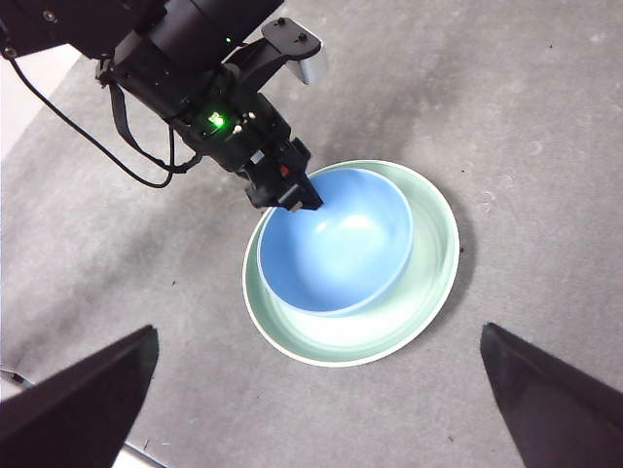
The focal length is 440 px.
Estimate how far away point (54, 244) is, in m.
0.579
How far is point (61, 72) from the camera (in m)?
0.794
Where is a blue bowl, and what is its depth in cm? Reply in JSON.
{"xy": [336, 242], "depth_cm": 41.8}
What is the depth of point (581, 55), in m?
0.421
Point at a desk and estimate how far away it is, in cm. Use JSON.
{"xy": [545, 116], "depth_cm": 40.4}
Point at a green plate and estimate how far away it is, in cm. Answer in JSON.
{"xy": [427, 264], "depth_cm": 37.7}
